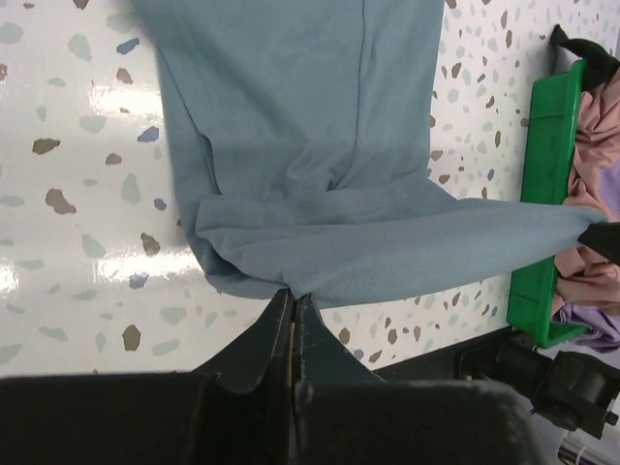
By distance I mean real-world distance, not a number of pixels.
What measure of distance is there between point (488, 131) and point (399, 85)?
0.538ft

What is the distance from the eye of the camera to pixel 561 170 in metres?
0.464

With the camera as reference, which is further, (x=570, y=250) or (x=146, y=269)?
(x=570, y=250)

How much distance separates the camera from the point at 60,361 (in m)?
0.257

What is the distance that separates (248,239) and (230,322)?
91 mm

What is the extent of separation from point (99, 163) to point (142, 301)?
0.103m

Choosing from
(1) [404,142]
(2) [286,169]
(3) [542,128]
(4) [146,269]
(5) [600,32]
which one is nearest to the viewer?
(4) [146,269]

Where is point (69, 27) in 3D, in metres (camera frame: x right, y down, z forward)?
(-0.152, -0.128, 0.230)

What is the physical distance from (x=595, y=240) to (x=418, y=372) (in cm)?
27.1

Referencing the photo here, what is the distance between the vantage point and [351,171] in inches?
13.59

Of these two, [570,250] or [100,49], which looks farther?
[570,250]

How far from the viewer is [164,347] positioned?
29.4cm

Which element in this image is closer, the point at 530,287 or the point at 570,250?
the point at 570,250

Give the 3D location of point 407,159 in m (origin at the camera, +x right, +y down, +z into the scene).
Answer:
(0.093, -0.078, 0.384)

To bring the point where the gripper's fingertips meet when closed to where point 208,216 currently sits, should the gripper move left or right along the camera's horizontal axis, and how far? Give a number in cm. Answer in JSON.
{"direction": "left", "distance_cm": 7.0}

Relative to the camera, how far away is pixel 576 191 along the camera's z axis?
454 millimetres

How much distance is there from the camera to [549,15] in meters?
0.494

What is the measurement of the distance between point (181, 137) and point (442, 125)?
0.284 meters

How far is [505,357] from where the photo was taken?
52.7 centimetres

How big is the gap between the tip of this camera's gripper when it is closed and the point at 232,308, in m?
0.186

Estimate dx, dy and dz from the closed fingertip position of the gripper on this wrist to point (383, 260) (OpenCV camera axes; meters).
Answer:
(0.036, -0.014, 0.009)

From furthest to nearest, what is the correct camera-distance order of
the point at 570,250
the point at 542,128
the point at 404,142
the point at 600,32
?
the point at 600,32
the point at 542,128
the point at 570,250
the point at 404,142

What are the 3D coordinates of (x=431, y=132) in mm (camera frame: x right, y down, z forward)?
(126, -113, 412)

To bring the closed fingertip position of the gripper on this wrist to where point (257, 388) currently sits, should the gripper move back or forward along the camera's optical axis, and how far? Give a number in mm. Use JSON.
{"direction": "back", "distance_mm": 92}

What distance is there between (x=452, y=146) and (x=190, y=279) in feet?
1.057

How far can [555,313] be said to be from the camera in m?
0.555

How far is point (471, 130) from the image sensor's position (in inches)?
17.60
